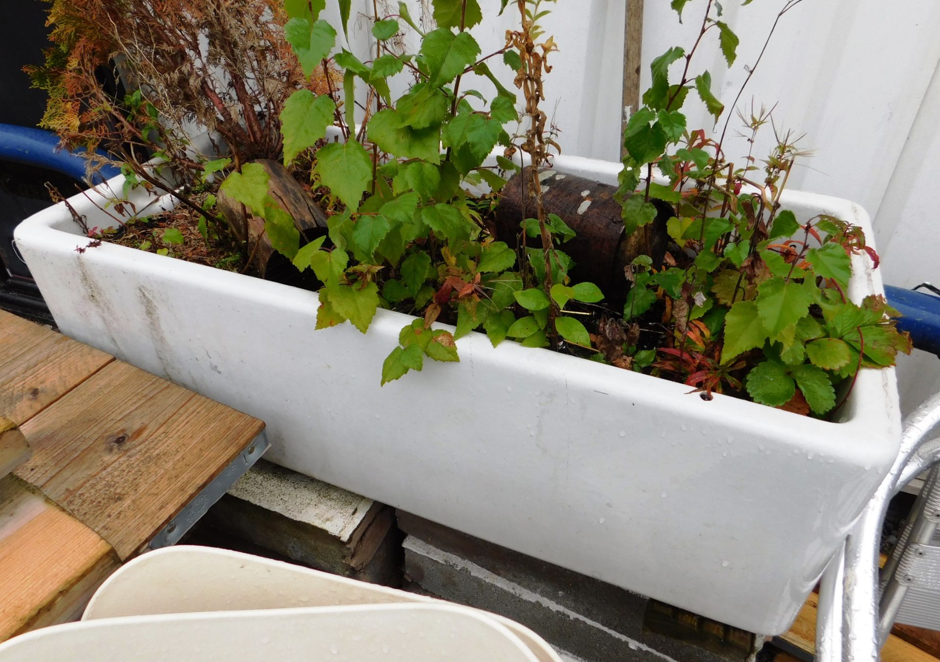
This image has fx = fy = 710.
The distance between the lens and the metal bracket on wood is 0.835 m.
The estimated depth of the white plastic tub from the camera is 0.746 m.
